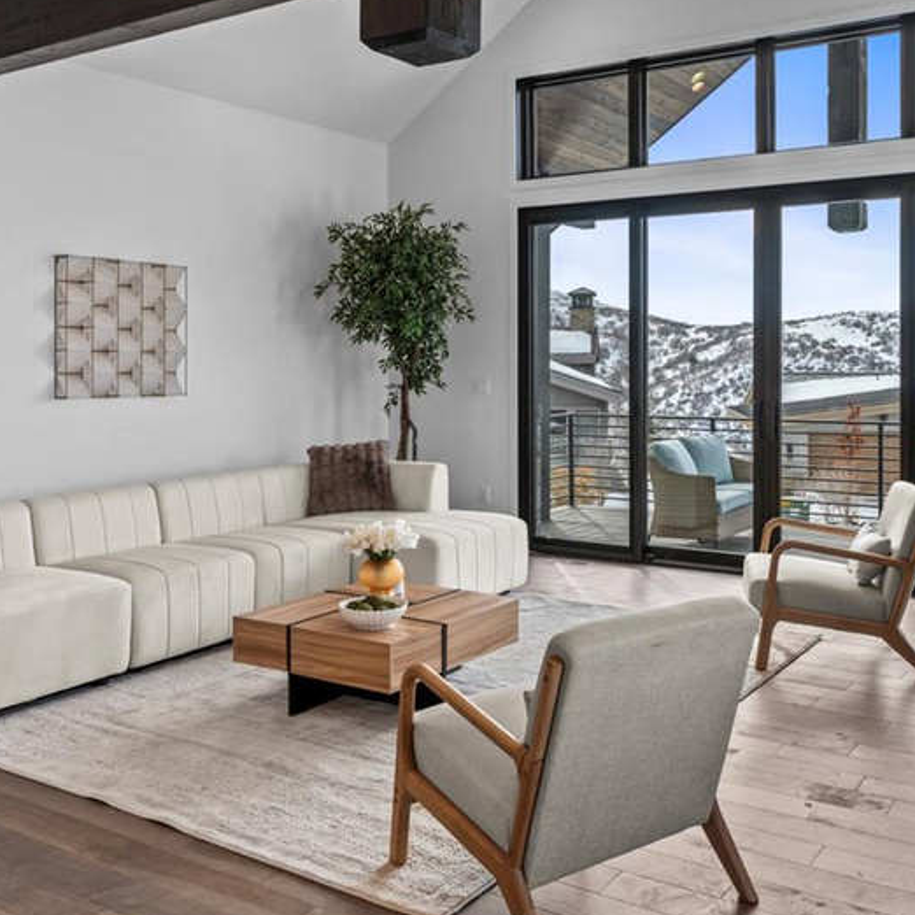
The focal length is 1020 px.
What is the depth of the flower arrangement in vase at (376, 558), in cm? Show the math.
Endpoints: (380, 520), (380, 597)
Actual span ≈ 28.8 cm
Span in pixels = 597 - 520 = 77 px
Distance from the camera = focal length · actual span / span in pixels = 1020 · 28.8 / 77 = 381.5 cm
